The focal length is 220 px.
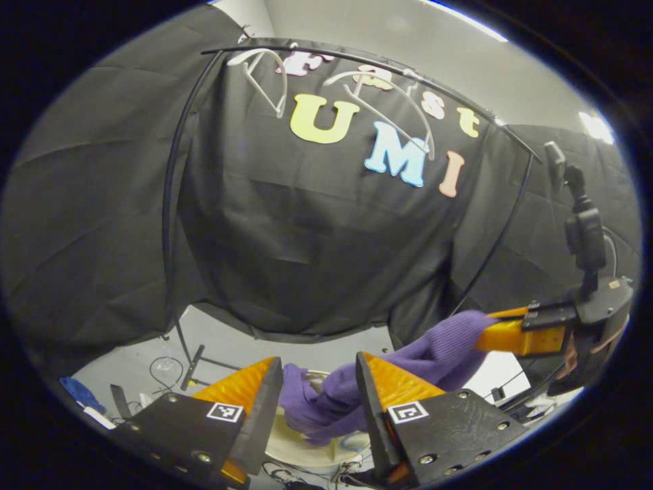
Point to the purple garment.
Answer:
[348, 388]

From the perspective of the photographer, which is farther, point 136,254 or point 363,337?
point 363,337

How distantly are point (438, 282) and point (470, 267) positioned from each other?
8.44 inches

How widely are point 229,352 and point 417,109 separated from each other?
1830mm

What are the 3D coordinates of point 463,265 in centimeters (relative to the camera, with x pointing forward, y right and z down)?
(101.2, 75.0, 11.9)

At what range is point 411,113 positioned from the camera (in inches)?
34.23

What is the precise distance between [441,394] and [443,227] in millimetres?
1075

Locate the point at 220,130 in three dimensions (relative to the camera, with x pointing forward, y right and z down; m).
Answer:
(0.793, -0.482, -0.613)

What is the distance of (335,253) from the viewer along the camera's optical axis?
101.0 cm

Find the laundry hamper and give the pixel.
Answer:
(299, 445)

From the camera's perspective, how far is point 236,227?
0.944 metres

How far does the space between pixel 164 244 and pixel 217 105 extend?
2.777 feet

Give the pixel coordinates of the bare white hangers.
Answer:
[382, 103]

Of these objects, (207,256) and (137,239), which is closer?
(137,239)

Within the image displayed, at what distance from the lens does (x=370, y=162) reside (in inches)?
35.38

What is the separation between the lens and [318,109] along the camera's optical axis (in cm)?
84.6

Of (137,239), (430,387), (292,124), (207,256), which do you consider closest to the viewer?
(430,387)

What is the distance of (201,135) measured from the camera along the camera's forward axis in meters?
0.788

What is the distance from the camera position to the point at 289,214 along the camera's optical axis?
0.931 m

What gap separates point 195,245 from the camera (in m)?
0.995
